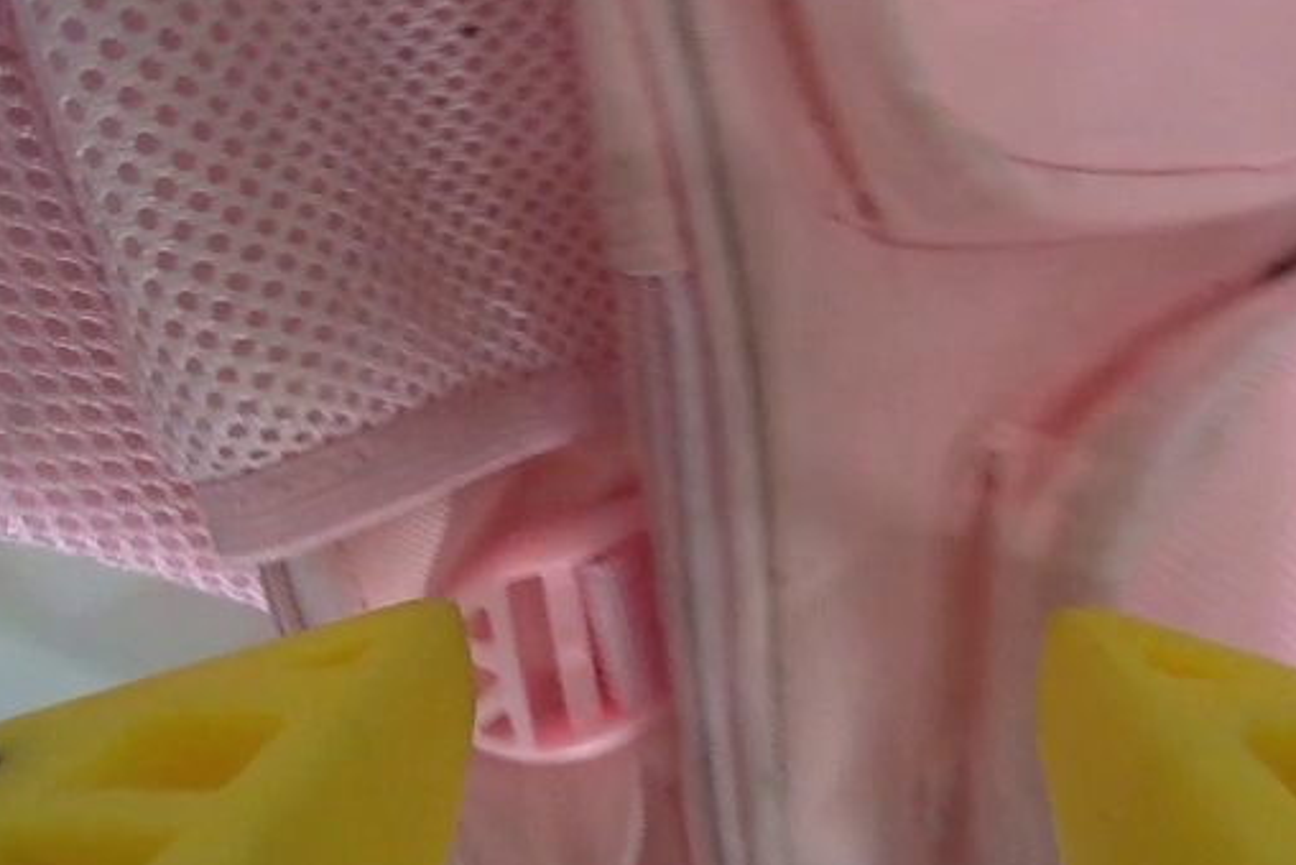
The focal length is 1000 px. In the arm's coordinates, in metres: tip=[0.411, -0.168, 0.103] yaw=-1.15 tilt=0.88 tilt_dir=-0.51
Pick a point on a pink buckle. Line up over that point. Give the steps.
Pink buckle: pixel (559, 634)
Where the gripper would land: (507, 565)
Error right in the picture ≈ 0.007 m
Error up in the picture ≈ -0.010 m
Picture right, in the arm's axes = (cos(yaw), sin(yaw)) = (cos(-1.15), sin(-1.15)) = (0.408, -0.913)
Picture up, in the arm's axes = (-sin(yaw), cos(yaw)) = (0.913, 0.408)
Move = error right × picture right + error up × picture up = 0.007 × (0.408, -0.913) + (-0.010) × (0.913, 0.408) = (-0.006, -0.010) m
Goal = tip + move = (0.411, -0.168) + (-0.006, -0.010) = (0.405, -0.178) m
Length of the move = √((-0.006)² + (-0.010)²) = 0.012 m
Lined up to begin with (within 0.02 m)? 0.012 < 0.02, so yes
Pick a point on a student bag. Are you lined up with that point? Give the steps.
Student bag: pixel (1085, 72)
Where the gripper would land: (507, 565)
Error right in the picture ≈ 0.051 m
Error up in the picture ≈ 0.064 m
Picture right, in the arm's axes = (cos(yaw), sin(yaw)) = (cos(-1.15), sin(-1.15)) = (0.408, -0.913)
Picture up, in the arm's axes = (-sin(yaw), cos(yaw)) = (0.913, 0.408)
Move = error right × picture right + error up × picture up = 0.051 × (0.408, -0.913) + 0.064 × (0.913, 0.408) = (0.079, -0.020) m
Goal = tip + move = (0.411, -0.168) + (0.079, -0.020) = (0.490, -0.188) m
Length of the move = √(0.079² + (-0.020)²) = 0.081 m
Lined up (within 0.02 m)? 0.081 ≥ 0.02, so no
